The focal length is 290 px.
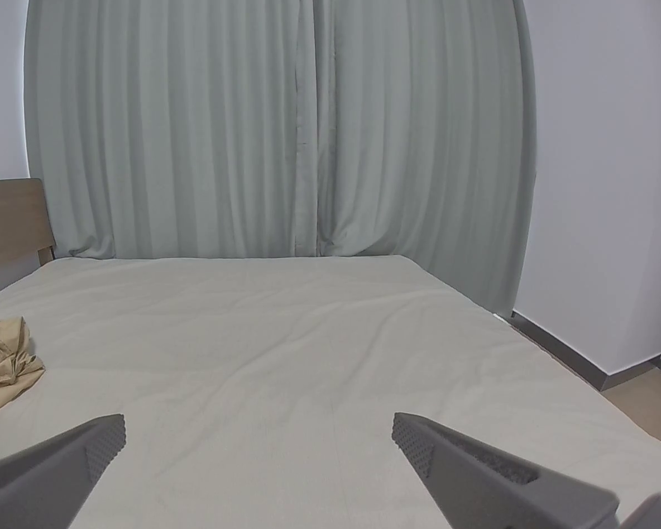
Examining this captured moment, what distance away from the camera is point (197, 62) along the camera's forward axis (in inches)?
43.31

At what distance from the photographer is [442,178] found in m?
1.463

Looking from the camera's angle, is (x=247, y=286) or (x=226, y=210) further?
(x=226, y=210)

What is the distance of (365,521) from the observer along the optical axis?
0.931 feet

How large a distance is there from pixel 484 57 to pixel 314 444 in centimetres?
186.7

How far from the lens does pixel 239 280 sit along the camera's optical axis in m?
1.082

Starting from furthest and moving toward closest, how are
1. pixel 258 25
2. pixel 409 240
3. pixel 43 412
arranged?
pixel 409 240 > pixel 258 25 > pixel 43 412

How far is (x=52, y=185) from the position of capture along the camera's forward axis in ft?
3.354

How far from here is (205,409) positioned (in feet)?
1.397

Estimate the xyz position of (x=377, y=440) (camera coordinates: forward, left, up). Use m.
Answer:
(0.412, -0.083, -0.267)

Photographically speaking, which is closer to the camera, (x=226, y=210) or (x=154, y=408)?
(x=154, y=408)

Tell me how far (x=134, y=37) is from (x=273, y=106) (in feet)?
2.641

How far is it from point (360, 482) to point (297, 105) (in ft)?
4.554

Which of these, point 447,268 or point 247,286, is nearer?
point 247,286

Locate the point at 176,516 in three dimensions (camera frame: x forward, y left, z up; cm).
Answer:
(24.5, 16.8, -30.9)

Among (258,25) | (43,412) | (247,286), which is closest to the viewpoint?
(43,412)

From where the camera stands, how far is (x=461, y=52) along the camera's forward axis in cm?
129.9

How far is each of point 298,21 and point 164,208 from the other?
1.134 meters

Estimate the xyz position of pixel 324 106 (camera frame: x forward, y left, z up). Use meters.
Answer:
(1.264, 0.001, 0.728)

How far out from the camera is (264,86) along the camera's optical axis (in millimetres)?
1204

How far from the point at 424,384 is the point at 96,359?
2.339 feet

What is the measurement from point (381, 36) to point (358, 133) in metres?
0.514

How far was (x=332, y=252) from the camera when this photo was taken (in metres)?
1.487
